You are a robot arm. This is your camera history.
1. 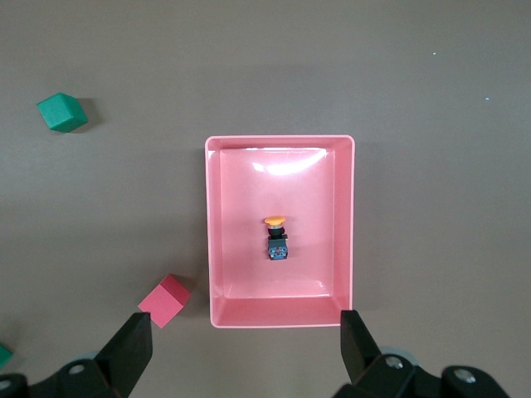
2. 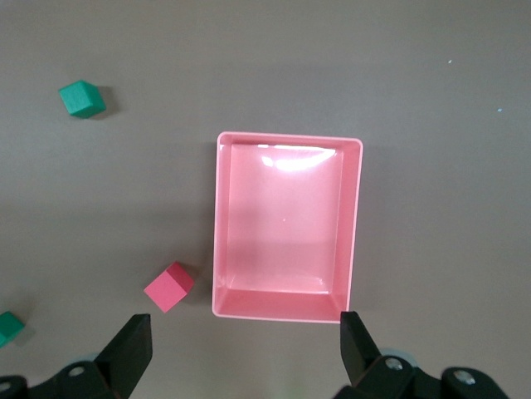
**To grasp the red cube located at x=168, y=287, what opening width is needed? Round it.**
8 centimetres

